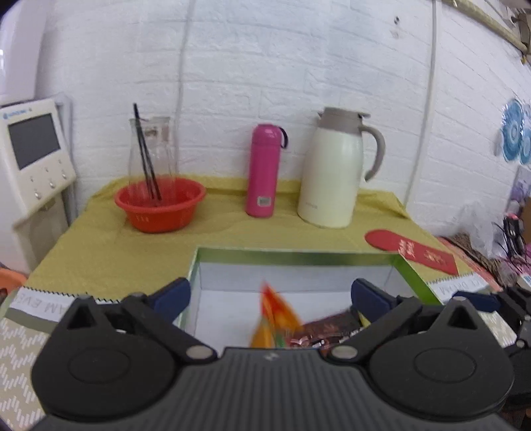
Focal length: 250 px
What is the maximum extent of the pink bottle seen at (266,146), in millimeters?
199 millimeters

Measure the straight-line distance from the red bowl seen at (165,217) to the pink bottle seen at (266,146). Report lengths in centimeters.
24.1 centimeters

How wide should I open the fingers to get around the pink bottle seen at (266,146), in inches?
2.4 inches

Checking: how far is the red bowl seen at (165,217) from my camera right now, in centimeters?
39.8 centimeters

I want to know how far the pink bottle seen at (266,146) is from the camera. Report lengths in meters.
0.484 meters

